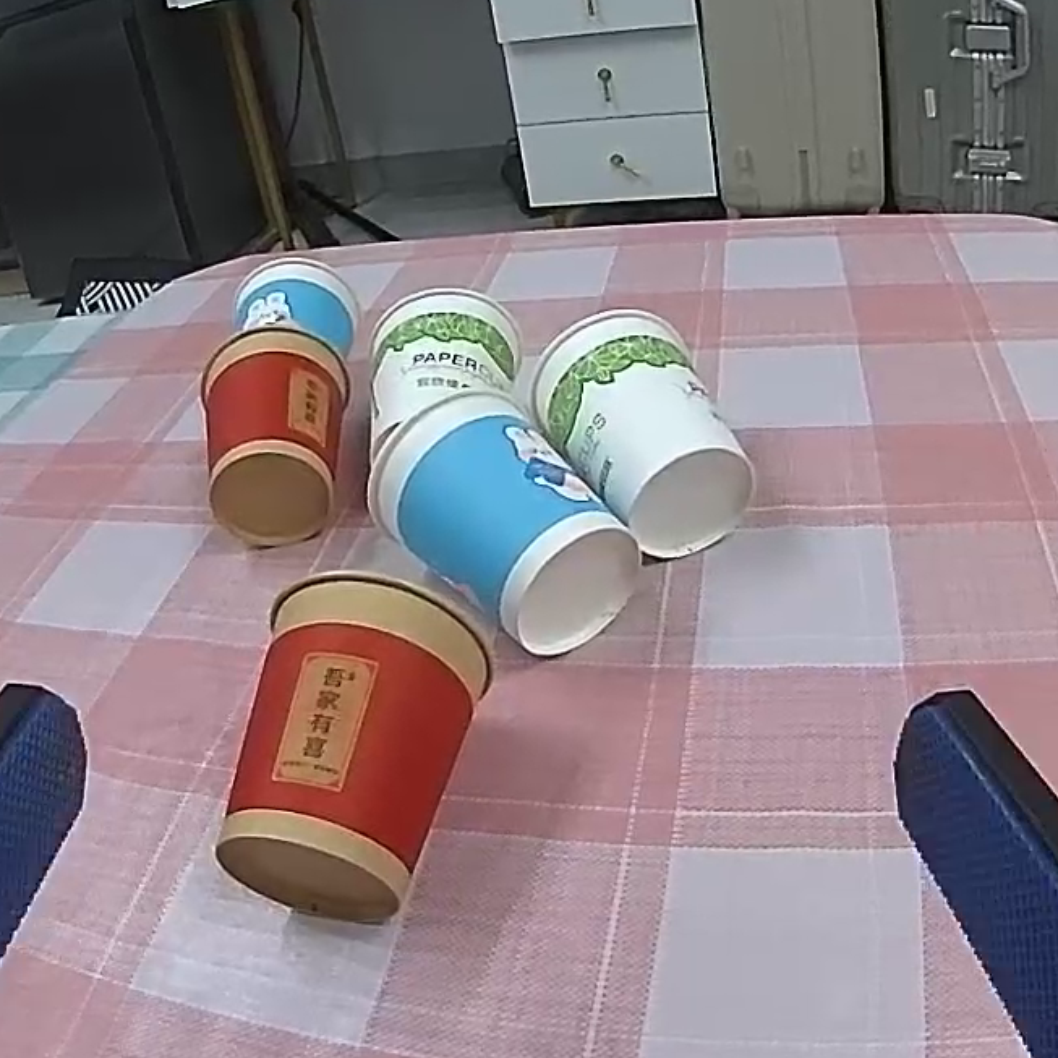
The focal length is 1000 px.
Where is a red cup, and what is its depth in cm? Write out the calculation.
Location: (268, 386)
Endpoints: (206, 436), (337, 436)
Size in the image = 337 - 206 = 131 px
True size ~ 6.0 cm
Depth = focal length * true size / size in the image = 1000 * 6.0 / 131 = 45.8 cm
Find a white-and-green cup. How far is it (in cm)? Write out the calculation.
Location: (619, 401)
Endpoints: (580, 321), (702, 548)
Size in the image = sqrt((702 - 580)**2 + (548 - 321)**2) = 258 px
True size ~ 10.5 cm
Depth = focal length * true size / size in the image = 1000 * 10.5 / 258 = 40.7 cm
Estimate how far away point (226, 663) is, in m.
0.377
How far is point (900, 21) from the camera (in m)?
1.554
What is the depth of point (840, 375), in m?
0.482
